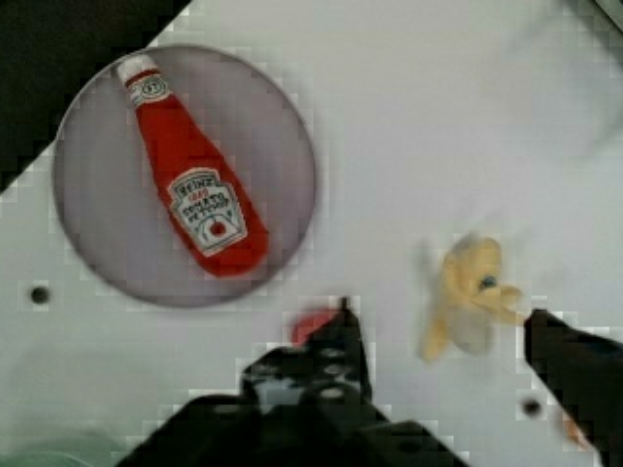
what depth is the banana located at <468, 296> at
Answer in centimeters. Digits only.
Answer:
58.6
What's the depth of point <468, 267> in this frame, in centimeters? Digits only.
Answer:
58.6
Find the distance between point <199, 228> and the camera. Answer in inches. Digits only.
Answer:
20.9
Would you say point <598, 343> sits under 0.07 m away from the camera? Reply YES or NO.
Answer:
NO
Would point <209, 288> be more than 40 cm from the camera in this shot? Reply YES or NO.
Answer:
YES
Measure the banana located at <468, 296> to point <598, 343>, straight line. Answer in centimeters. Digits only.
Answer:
45.5
